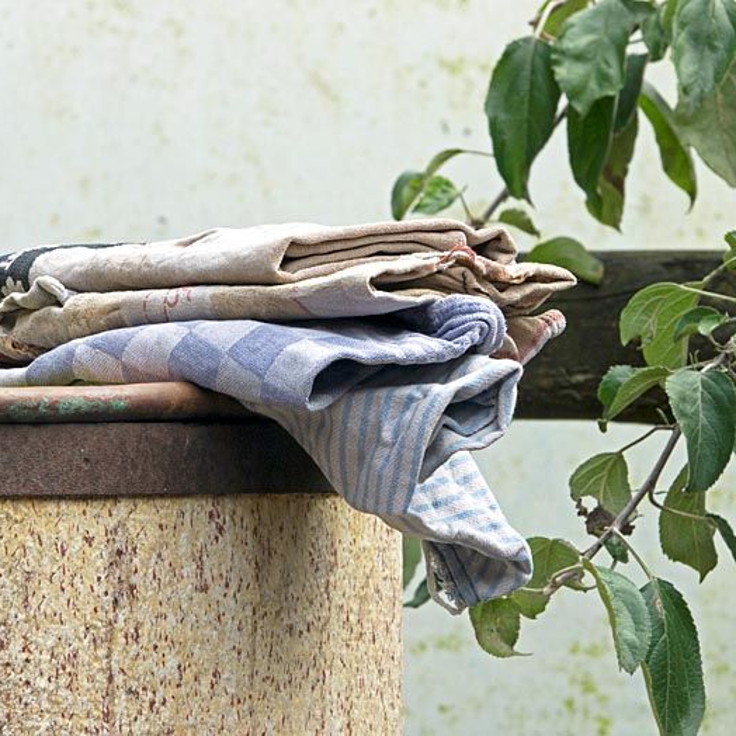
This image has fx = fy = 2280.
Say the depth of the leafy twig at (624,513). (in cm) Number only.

127.7

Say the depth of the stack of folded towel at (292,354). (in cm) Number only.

96.2

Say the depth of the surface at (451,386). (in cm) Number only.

94.7

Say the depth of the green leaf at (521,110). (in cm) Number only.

141.5

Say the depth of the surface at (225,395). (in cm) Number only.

100.6

